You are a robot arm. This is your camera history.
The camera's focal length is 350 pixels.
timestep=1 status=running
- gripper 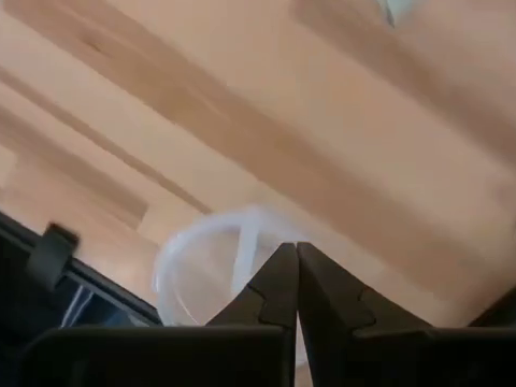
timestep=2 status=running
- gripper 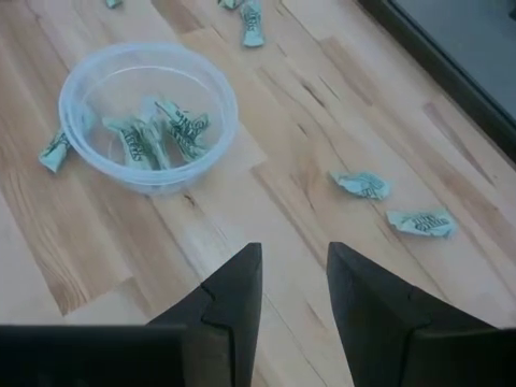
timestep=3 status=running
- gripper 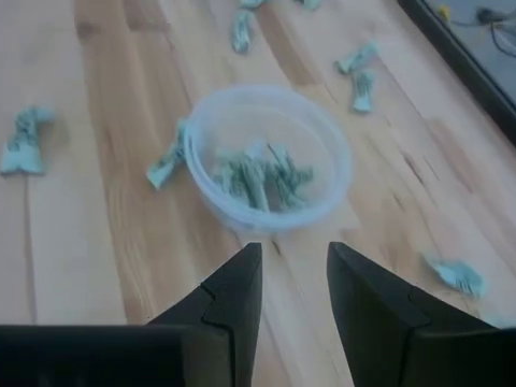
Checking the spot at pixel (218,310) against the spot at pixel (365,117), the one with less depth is the spot at pixel (218,310).
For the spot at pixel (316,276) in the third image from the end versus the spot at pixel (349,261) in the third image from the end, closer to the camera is the spot at pixel (316,276) in the third image from the end.
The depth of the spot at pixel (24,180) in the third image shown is 22.5 cm.
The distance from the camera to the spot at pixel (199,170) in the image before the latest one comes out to 20.6 cm.
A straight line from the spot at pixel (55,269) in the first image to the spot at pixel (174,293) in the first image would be 9.4 cm long.
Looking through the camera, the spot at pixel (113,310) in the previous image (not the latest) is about 21.0 cm away.
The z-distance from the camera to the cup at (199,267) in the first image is 26.0 cm.
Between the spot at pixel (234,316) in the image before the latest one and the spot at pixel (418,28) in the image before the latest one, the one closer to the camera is the spot at pixel (234,316) in the image before the latest one.
